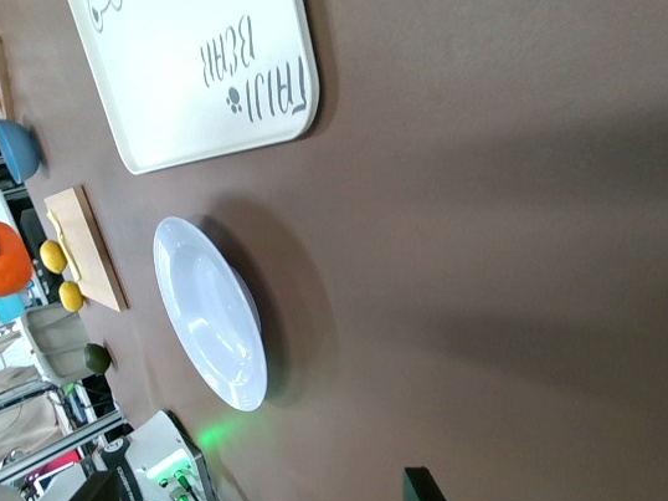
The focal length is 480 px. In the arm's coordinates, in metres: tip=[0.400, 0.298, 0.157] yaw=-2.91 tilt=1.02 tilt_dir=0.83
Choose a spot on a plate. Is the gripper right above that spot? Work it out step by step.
Plate: at (210, 307)
Going straight down, the gripper lands at: (522, 305)
Offset right in the image ≈ -0.327 m
Offset up in the image ≈ -0.183 m
Image right, in the arm's axes = (cos(yaw), sin(yaw)) = (cos(-2.91), sin(-2.91)) = (-0.973, -0.230)
Image up, in the arm's axes = (-sin(yaw), cos(yaw)) = (0.230, -0.973)
Move = offset right * image right + offset up * image up = -0.327 * (-0.973, -0.230) + (-0.183) * (0.230, -0.973) = (0.276, 0.253) m
Goal = tip + move = (0.400, 0.298) + (0.276, 0.253) = (0.676, 0.551) m
Length of the move = sqrt(0.276^2 + 0.253^2) = 0.374 m
Lined up (within 0.02 m)? 0.374 >= 0.02, so no
